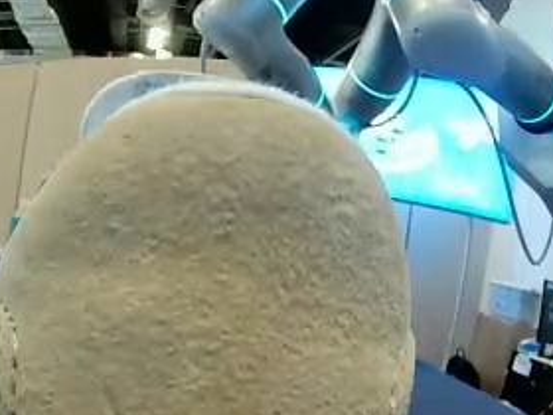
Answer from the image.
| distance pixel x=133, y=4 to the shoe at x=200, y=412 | 6.875 meters. |
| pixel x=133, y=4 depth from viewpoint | 5.761 meters. |
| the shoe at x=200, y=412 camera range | 0.055 meters. |
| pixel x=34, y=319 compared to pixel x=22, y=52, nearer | Pixel x=34, y=319. |
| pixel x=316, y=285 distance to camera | 0.069 meters. |
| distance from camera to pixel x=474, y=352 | 2.652 meters. |
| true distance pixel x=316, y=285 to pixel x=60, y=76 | 2.615 meters. |
